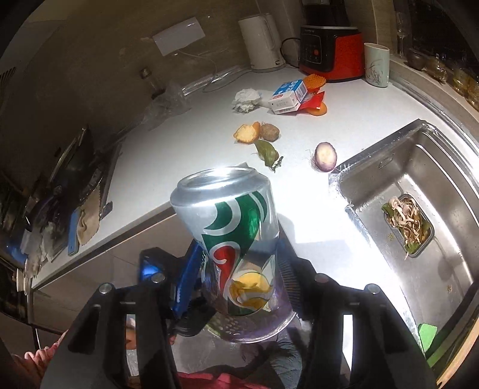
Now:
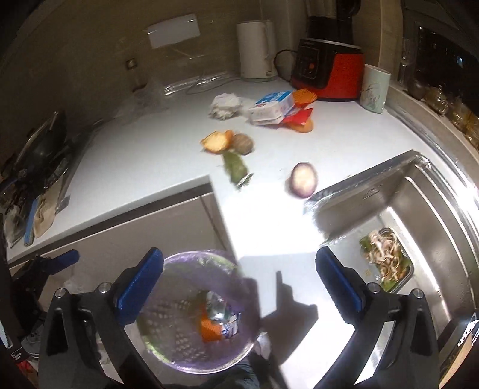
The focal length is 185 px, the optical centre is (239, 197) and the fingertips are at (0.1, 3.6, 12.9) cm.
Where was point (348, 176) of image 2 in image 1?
[363, 149]
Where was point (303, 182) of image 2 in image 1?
[325, 158]
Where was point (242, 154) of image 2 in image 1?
[271, 141]
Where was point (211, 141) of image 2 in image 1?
[242, 133]
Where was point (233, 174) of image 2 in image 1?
[267, 158]
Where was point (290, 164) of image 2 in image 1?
[312, 145]
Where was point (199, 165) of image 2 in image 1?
[236, 155]
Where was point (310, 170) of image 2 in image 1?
[329, 147]
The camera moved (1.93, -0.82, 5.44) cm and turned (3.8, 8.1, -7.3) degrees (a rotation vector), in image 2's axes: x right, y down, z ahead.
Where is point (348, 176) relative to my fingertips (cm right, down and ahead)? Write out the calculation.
Same point in image 1: (363, 149)
Lens distortion: too large to triangulate
Depth: about 26.1 cm
Right of the camera: about 17.8 cm
Down from the camera: about -3.3 cm
From the fingertips = (right, down, depth) - fingertips = (17.8, -3.3, 26.1) - (0.1, 3.6, 12.9) = (17.7, -6.9, 13.2) cm
Between the fingers? no
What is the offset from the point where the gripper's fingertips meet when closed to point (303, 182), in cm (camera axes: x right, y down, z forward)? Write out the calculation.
Same point in image 1: (325, 158)
Lens distortion: small
Without the rotation = (325, 158) rotated by (-3.8, -8.1, 7.3) degrees = (298, 181)
Shift in x = 298 - 303 = -5 px, too small to triangulate
Depth: about 24.0 cm
Right of the camera: about 8.7 cm
Down from the camera: about -2.1 cm
From the fingertips = (right, down, depth) - fingertips = (8.7, -2.1, 24.0) - (0.1, 3.6, 12.9) = (8.6, -5.7, 11.1) cm
Between the fingers? no
